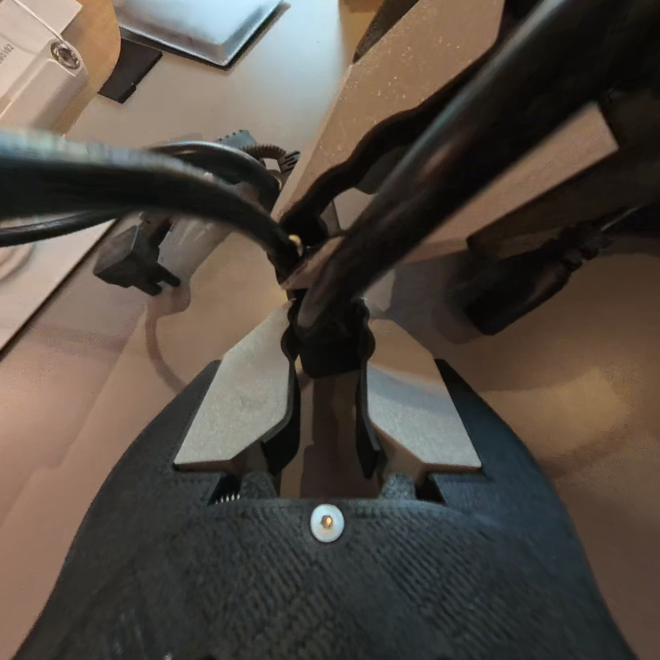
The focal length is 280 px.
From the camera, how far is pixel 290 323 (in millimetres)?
113

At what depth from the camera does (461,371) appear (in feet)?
0.54

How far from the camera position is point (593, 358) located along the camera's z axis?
157 millimetres

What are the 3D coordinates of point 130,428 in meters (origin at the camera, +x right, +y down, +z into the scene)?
(-0.131, 0.065, 0.182)

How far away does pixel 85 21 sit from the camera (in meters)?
0.17

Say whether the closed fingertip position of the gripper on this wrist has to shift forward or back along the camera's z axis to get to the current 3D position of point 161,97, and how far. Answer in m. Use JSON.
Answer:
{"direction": "forward", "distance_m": 0.122}

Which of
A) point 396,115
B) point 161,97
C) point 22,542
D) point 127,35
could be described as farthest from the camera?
point 127,35

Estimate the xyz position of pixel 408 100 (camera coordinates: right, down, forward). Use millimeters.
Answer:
(23, -66, 80)

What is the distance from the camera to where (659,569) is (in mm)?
128

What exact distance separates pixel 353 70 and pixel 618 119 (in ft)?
0.23

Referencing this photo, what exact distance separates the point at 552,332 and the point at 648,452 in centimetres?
7.1

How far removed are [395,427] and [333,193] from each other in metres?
0.08

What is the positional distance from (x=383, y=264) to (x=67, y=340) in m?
0.26

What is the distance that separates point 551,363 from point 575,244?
70 mm

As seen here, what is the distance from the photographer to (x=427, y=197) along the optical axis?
4.6cm

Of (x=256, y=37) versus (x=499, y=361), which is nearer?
(x=499, y=361)

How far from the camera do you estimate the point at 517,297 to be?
0.14 metres

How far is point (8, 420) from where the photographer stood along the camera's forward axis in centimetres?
19.6

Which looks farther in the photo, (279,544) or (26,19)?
(26,19)

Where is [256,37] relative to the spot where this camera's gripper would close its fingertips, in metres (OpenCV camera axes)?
(-0.074, -0.283, 0.129)

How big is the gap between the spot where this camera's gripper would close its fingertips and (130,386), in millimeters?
152

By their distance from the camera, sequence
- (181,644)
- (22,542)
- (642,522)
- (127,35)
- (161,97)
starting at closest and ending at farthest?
(181,644), (642,522), (22,542), (161,97), (127,35)

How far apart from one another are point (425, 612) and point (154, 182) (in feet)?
0.25

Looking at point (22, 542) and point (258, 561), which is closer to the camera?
point (258, 561)

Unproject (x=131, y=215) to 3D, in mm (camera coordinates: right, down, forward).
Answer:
(-170, -97, 236)

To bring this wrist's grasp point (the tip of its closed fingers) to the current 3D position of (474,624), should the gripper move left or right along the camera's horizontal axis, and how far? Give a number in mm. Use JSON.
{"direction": "right", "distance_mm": 21}

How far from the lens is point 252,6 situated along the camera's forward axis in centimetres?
28.7
